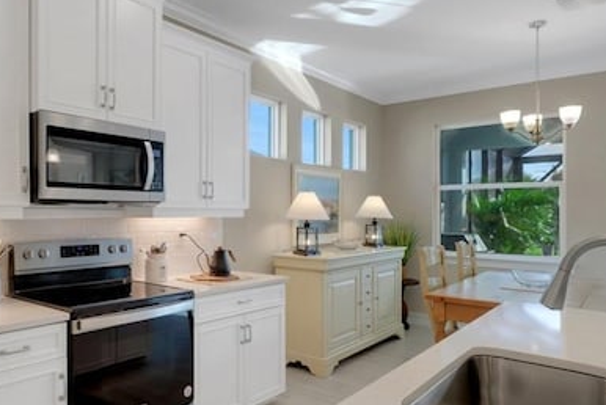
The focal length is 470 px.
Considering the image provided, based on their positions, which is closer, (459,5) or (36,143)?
(36,143)

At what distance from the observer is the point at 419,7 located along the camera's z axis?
141 inches

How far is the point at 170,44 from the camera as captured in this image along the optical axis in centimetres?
285

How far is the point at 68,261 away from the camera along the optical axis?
242 cm

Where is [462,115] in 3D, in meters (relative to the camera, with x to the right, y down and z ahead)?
(1.73, -0.95, 5.77)

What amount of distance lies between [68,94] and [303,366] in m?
2.94

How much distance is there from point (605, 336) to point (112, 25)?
8.19ft

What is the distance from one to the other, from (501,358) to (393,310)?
3.67m

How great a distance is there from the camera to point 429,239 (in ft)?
19.3

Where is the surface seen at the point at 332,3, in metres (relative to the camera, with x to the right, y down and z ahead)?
(0.17, -1.35, 3.44)

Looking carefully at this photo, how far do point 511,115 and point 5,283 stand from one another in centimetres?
360

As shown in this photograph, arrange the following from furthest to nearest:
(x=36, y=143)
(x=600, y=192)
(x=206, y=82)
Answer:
1. (x=600, y=192)
2. (x=206, y=82)
3. (x=36, y=143)

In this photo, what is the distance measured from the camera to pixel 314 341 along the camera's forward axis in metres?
3.92

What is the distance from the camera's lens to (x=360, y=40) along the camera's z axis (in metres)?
4.14

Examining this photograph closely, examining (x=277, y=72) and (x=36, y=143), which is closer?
(x=36, y=143)

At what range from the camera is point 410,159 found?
6.06 m

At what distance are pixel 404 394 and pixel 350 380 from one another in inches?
114

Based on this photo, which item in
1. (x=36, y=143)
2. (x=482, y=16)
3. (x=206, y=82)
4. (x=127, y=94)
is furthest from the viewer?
(x=482, y=16)

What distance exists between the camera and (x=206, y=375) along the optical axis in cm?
259

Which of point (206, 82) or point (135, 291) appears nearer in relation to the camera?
point (135, 291)

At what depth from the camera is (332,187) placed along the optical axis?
506cm

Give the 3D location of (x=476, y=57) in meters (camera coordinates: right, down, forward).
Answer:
(1.54, -1.31, 4.81)

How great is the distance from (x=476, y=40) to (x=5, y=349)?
13.7 ft
